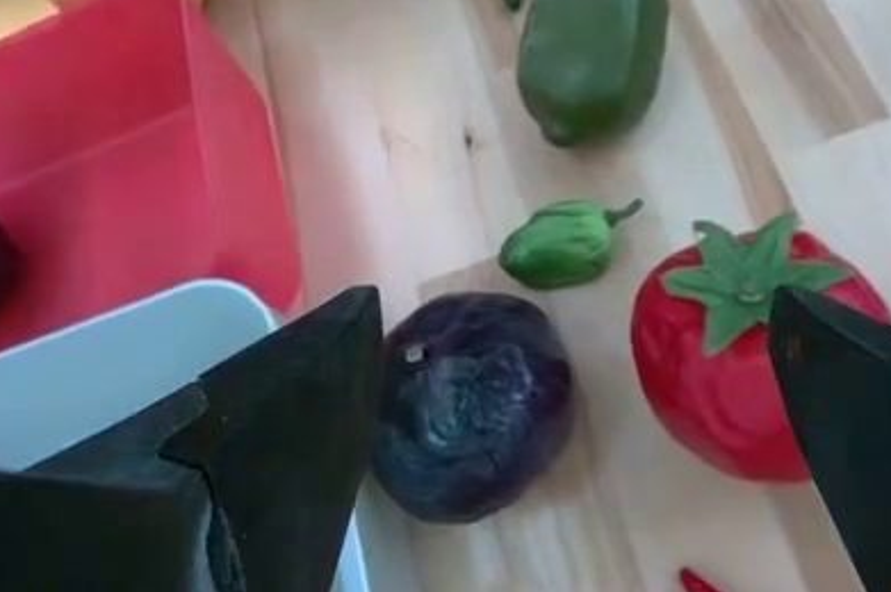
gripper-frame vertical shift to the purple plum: 6.0 cm down
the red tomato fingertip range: 8.5 cm
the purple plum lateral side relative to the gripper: left
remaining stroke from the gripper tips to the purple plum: 6.6 cm
